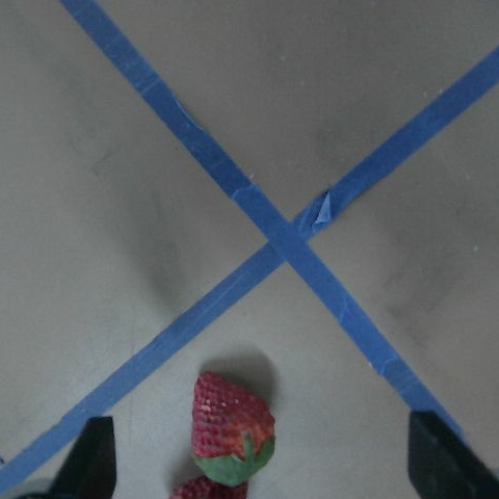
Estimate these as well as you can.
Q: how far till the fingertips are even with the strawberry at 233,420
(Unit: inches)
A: 0.4in.
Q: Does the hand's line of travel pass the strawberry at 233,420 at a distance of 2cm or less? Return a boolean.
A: True
